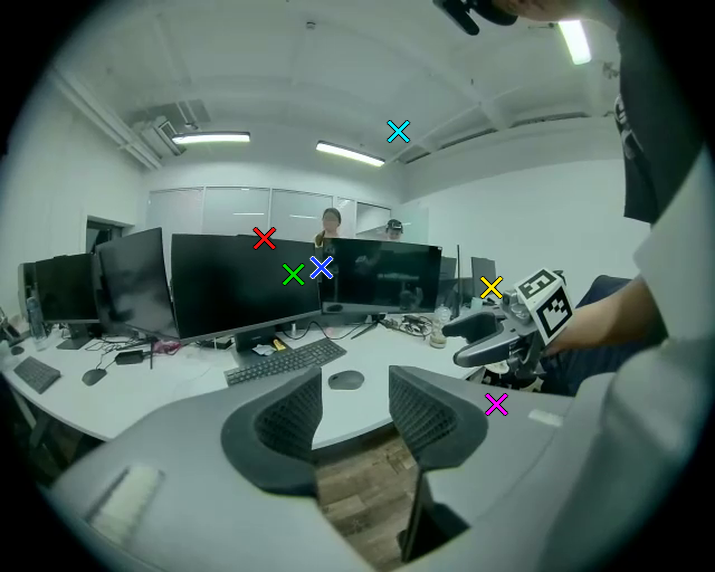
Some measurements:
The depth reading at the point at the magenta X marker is 1.9 in.
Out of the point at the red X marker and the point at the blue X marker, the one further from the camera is the point at the blue X marker.
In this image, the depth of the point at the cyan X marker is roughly 95.7 in.
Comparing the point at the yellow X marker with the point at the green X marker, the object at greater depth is the point at the yellow X marker.
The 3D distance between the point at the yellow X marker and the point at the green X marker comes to 63.2 in.
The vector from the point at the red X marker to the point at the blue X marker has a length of 11.2 in.
